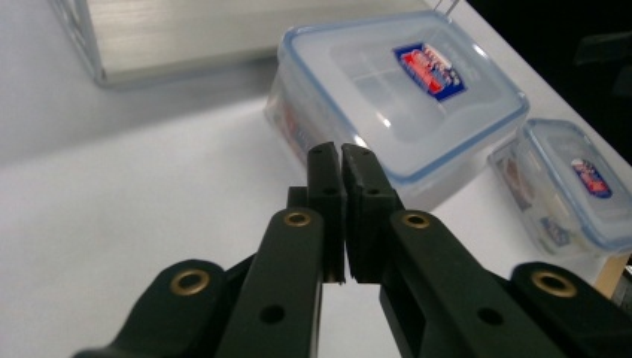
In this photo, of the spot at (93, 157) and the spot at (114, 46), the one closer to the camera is the spot at (93, 157).
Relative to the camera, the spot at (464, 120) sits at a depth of 217 mm.
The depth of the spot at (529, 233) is 291 mm.
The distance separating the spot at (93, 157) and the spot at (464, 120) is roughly 232 mm.
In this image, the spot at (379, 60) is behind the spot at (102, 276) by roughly 58 mm.
